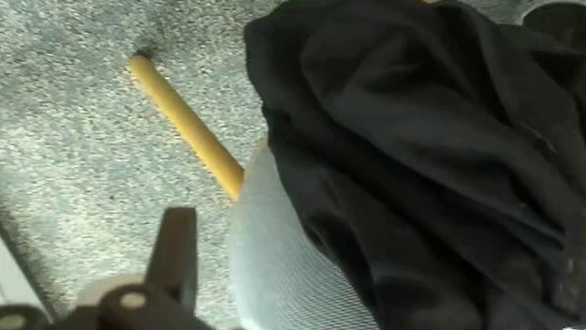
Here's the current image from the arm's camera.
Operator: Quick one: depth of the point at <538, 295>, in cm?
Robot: Approximately 35.8 centimeters.
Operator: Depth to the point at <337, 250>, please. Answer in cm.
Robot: That's 41.9 centimeters.
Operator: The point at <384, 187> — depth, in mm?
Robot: Approximately 403 millimeters.
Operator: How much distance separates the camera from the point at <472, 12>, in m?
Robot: 0.399 meters.
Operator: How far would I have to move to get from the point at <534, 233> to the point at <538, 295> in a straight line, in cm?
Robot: Approximately 3.1 centimeters.
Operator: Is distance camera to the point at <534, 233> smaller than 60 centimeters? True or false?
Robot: True.
